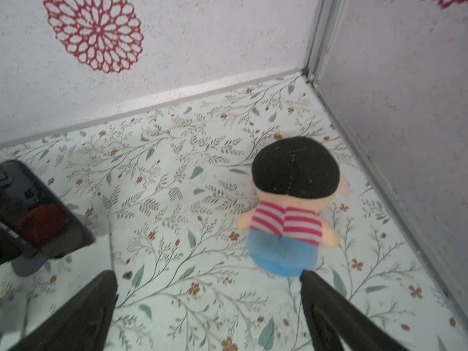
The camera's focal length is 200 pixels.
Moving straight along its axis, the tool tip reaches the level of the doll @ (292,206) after 0.13 meters.
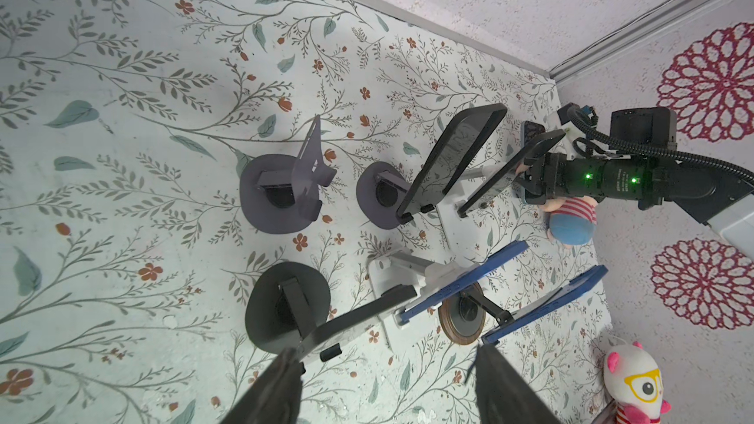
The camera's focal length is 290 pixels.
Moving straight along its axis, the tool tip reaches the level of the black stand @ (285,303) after 0.16 meters.
